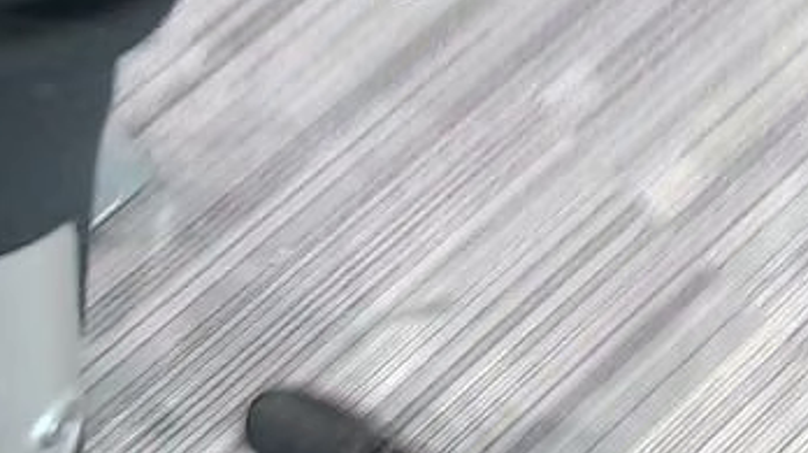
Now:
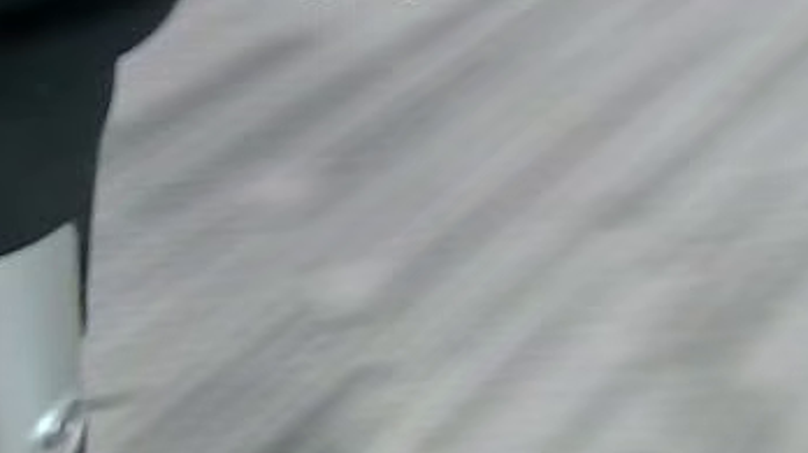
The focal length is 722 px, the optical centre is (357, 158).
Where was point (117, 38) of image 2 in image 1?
on the gripper
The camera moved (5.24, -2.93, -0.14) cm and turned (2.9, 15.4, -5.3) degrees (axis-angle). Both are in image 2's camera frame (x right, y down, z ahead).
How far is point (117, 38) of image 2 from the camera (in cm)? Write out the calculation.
Match in image 1: it moves with the camera, so can't triangulate
Depth by eye: about 6.8 cm
